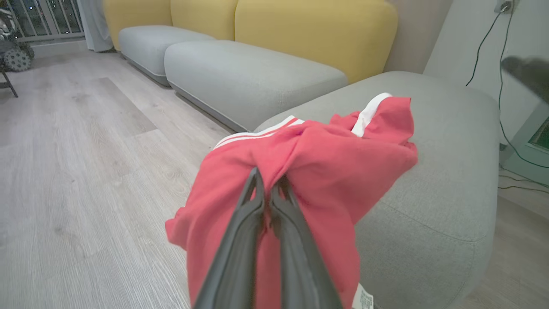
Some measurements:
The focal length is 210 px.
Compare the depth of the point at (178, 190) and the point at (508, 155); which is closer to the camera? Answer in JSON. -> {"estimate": "point at (178, 190)"}
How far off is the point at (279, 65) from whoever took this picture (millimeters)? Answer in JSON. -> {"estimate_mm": 1033}
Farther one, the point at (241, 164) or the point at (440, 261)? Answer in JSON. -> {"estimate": "point at (440, 261)"}
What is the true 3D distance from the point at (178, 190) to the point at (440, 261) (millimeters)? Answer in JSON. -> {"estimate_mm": 800}
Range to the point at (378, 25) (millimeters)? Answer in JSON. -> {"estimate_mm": 1009}
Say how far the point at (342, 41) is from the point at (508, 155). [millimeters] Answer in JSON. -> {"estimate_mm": 1093}
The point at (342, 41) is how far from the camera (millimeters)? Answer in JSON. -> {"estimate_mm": 1114}
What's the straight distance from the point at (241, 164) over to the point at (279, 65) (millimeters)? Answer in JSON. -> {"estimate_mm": 1007}
